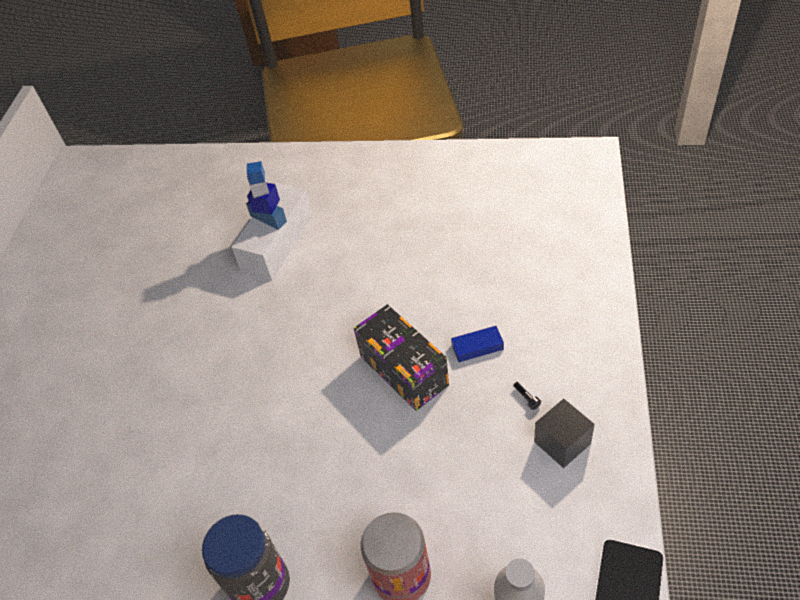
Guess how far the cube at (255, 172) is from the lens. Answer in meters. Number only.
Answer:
1.2
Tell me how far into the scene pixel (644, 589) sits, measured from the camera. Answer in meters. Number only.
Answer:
0.9
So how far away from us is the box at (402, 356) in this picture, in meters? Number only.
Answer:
1.1
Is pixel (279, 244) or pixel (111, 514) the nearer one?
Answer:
pixel (111, 514)
